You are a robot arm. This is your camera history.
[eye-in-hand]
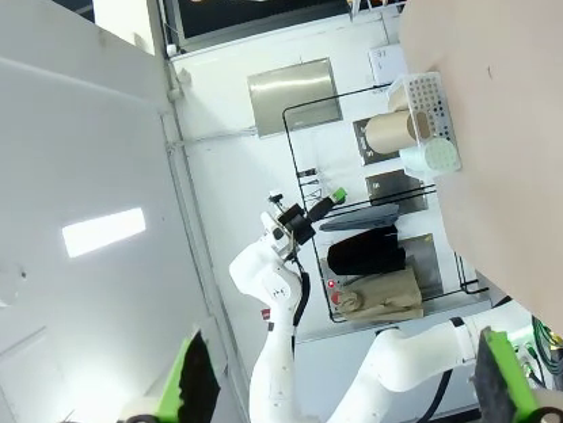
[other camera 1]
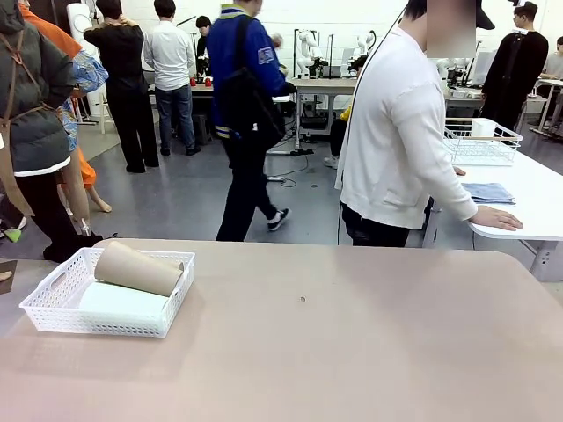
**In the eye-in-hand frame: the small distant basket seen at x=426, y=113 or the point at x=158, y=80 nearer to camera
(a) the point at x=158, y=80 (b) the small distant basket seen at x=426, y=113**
(b)

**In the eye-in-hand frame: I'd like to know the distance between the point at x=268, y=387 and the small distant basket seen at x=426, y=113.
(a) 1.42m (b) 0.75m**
(b)

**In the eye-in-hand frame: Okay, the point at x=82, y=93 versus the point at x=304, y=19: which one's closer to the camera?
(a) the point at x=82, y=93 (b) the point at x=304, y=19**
(a)

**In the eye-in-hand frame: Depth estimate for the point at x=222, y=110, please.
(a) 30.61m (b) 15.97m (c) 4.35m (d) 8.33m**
(c)

